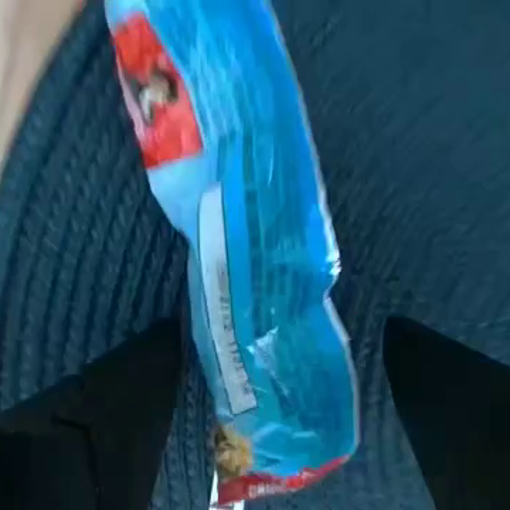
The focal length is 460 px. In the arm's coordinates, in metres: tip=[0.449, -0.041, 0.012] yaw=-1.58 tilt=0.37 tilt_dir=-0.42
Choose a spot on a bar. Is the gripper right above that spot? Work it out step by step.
Bar: pixel (255, 269)
Going straight down, the gripper lands at: (286, 339)
Gap right in the picture ≈ -0.010 m
Gap up in the picture ≈ 0.018 m
Picture right, in the arm's axes = (cos(yaw), sin(yaw)) = (cos(-1.58), sin(-1.58)) = (-0.009, -1.000)
Picture up, in the arm's axes = (-sin(yaw), cos(yaw)) = (1.000, -0.009)
Move = gap right × picture right + gap up × picture up = -0.010 × (-0.009, -1.000) + 0.018 × (1.000, -0.009) = (0.018, 0.010) m
Goal = tip + move = (0.449, -0.041) + (0.018, 0.010) = (0.467, -0.031) m
Length of the move = √(0.018² + 0.010²) = 0.021 m
Lined up (within 0.02 m)? 0.021 ≥ 0.02, so no
